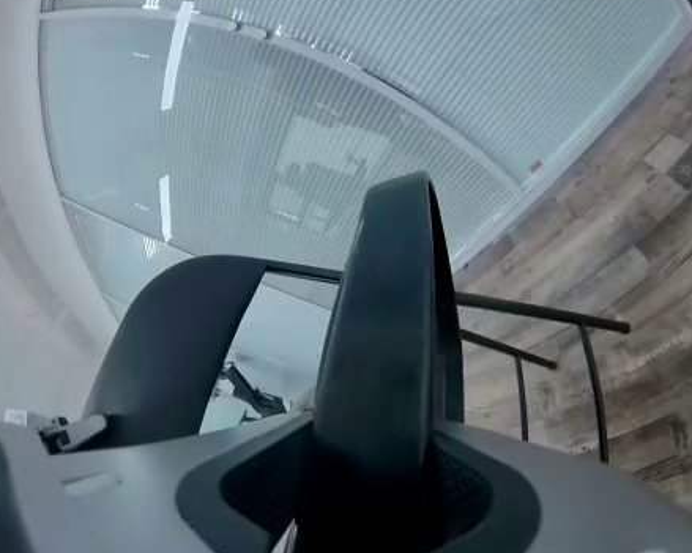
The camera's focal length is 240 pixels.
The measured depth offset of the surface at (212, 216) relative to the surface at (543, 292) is 482 millimeters.
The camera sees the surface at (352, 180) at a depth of 934 millimeters.
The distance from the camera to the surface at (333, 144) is 843 millimeters.
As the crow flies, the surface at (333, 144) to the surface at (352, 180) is 159 millimeters.
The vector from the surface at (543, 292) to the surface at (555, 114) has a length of 658 millimeters.
